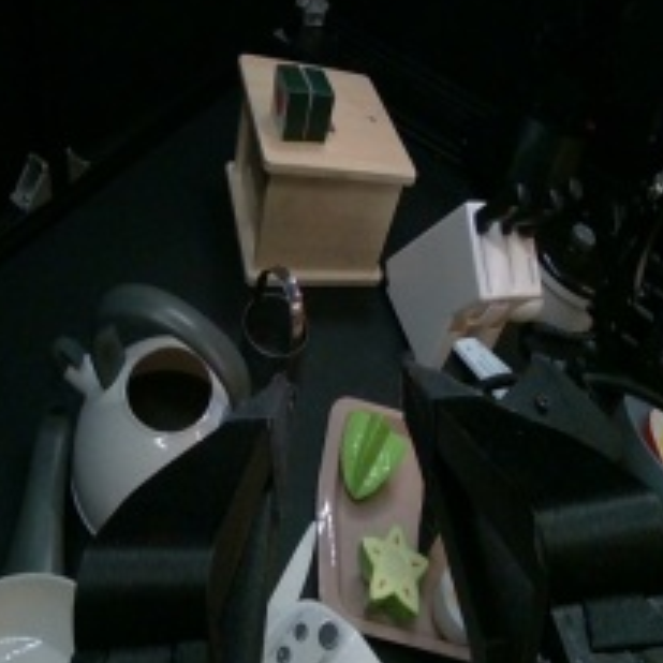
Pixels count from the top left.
<question>What's the camera's distance to the point at (49, 188)?
1. 31.9 inches
2. 10.5 inches
3. 18.3 inches
4. 6.0 inches</question>
<answer>3</answer>
<question>Identify the one closer to the camera: the point at (381, 43) or the point at (371, 191).
1. the point at (381, 43)
2. the point at (371, 191)</question>
<answer>2</answer>
<question>What's the depth of the point at (185, 619) in this frame?
1. 1.3 inches
2. 2.8 inches
3. 5.7 inches
4. 0.6 inches</question>
<answer>2</answer>
<question>How far does the camera sit from the point at (255, 230)?
1. 28.6 inches
2. 19.6 inches</question>
<answer>2</answer>
<question>which is nearer, the point at (33, 317) or the point at (220, 368)
1. the point at (220, 368)
2. the point at (33, 317)</question>
<answer>1</answer>
